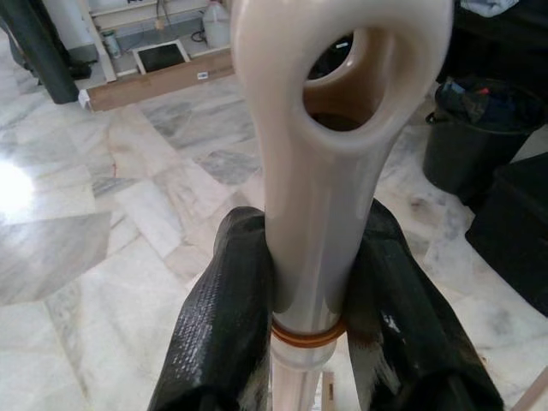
<question>Estimate the distance between the camera and the point at (485, 250).</question>
<answer>~945mm.</answer>
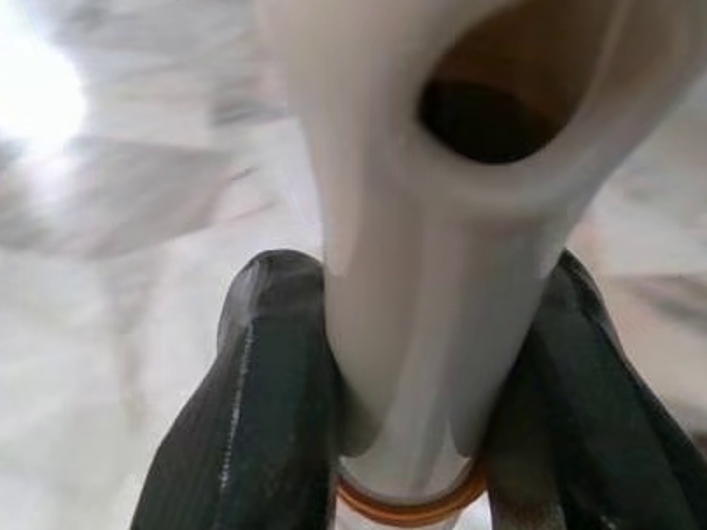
<question>Estimate the distance between the camera and the point at (482, 448).</question>
<answer>~90mm.</answer>
